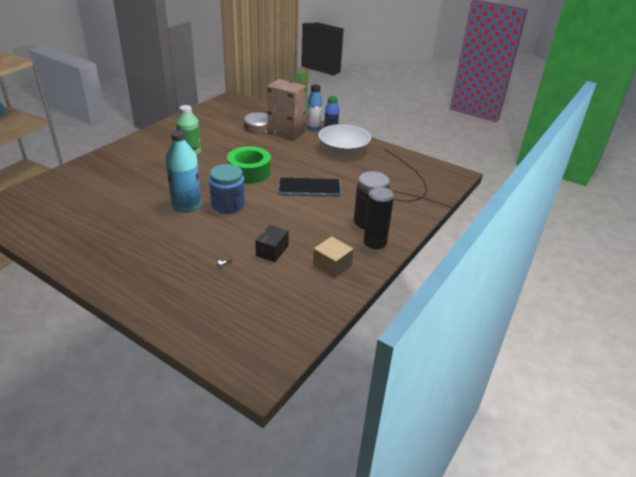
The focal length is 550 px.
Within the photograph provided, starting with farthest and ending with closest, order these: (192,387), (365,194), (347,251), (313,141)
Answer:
1. (192,387)
2. (313,141)
3. (365,194)
4. (347,251)

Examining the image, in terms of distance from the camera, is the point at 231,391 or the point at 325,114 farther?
the point at 325,114

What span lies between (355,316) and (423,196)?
46.9 cm

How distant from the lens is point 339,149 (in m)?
1.49

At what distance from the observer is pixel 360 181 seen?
1.20 metres

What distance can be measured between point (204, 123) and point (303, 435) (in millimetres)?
1076

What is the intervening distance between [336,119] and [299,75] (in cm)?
114.9

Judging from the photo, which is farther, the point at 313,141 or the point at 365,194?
the point at 313,141

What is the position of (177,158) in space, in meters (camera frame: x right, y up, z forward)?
(-0.311, 0.178, 1.202)

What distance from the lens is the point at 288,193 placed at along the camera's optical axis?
4.465 ft

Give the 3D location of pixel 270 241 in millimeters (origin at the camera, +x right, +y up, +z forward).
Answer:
(-99, -5, 1141)

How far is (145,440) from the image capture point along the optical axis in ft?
5.91

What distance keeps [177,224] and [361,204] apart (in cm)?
42.1

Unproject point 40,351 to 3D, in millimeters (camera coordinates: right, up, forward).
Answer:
(-1060, -431, 2077)

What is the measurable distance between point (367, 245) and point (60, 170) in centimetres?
83.3

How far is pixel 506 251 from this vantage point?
3.388 ft

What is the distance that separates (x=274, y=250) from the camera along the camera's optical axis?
44.63 inches

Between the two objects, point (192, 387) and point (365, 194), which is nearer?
point (365, 194)

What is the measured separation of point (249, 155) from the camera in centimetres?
145.7

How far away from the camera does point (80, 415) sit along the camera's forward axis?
1.86 meters

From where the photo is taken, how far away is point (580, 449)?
6.081 ft

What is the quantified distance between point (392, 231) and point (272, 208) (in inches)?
11.58

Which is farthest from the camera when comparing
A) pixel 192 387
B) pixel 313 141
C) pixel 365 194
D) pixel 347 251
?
pixel 192 387
